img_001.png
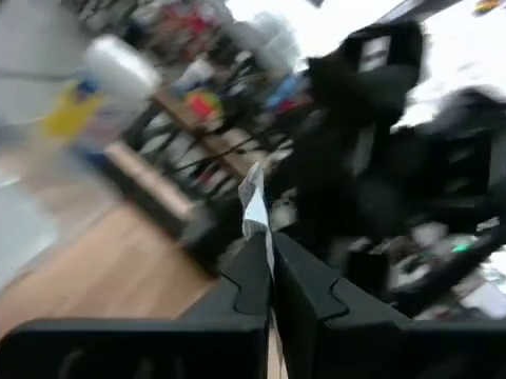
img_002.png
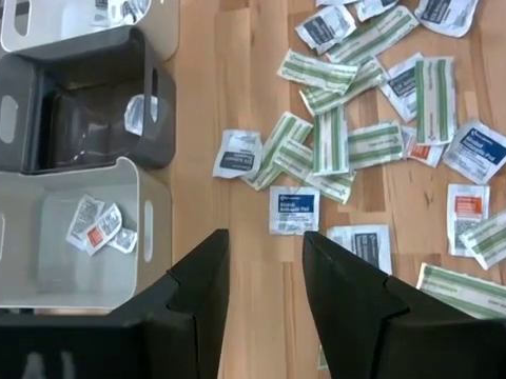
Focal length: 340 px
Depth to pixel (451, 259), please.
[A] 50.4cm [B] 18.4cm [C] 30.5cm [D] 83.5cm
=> [C]
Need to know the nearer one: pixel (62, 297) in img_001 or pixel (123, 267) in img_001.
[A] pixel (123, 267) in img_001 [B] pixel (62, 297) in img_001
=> [B]
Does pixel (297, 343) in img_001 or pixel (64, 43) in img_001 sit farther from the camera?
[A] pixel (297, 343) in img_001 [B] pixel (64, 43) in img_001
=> [B]
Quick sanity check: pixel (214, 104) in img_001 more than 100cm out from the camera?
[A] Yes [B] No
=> [A]
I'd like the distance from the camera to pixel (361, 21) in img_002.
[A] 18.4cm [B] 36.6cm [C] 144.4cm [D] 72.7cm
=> [B]
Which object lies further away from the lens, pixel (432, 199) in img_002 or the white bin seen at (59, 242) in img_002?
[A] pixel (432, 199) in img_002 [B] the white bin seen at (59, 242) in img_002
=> [B]
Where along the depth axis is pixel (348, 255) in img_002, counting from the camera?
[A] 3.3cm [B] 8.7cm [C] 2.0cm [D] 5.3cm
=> [B]
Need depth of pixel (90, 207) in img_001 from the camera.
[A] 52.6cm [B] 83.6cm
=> [A]
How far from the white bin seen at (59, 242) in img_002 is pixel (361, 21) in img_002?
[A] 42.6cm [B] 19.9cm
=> [A]
